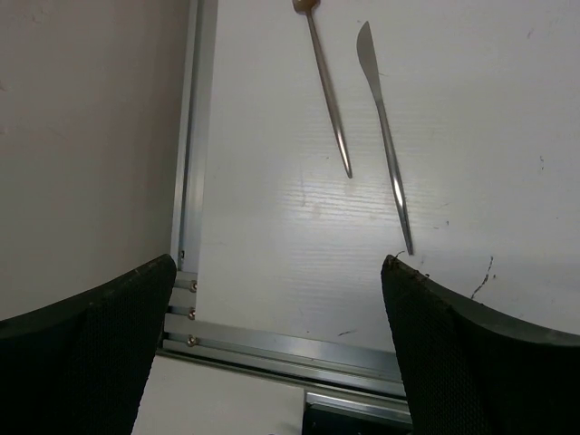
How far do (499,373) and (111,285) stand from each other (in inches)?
4.09

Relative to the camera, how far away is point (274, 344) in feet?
1.107

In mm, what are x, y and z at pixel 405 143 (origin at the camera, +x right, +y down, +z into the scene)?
(100, -67, 307)

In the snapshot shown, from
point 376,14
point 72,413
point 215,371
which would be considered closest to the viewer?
point 72,413

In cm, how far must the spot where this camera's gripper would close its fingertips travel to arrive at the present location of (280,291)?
19.4

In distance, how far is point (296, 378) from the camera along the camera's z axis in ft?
1.078

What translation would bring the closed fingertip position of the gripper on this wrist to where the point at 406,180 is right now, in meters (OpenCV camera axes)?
(0.106, -0.051, 0.156)

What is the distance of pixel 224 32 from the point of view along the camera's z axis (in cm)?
36.2

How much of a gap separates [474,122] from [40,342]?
0.317m

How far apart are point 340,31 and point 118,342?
1.056 ft

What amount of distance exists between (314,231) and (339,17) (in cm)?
19.9

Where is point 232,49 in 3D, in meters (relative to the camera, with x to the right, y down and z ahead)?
(-0.058, -0.174, 0.359)

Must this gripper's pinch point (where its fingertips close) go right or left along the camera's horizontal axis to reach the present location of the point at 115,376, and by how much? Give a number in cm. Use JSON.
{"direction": "left", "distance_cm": 4.4}

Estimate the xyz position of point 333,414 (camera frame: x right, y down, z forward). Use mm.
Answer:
(38, 171, 312)

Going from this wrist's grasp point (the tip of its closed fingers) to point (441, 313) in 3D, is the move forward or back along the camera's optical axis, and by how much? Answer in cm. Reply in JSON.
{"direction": "back", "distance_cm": 5.9}

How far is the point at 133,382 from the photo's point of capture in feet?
0.372

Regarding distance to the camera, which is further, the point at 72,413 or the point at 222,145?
the point at 222,145

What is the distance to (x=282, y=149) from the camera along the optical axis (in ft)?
1.116

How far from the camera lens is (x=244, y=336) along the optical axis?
347 millimetres

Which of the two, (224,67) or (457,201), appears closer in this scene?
(457,201)

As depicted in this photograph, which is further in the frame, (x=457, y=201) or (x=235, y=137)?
(x=235, y=137)

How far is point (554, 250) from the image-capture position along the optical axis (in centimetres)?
27.0

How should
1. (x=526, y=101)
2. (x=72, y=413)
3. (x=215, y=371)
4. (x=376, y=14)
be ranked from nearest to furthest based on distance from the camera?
(x=72, y=413) → (x=526, y=101) → (x=376, y=14) → (x=215, y=371)

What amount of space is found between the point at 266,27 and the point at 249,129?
102 millimetres

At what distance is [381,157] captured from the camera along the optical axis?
1.025 feet

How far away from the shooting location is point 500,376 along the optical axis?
0.065 m

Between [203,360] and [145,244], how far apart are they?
0.134 m
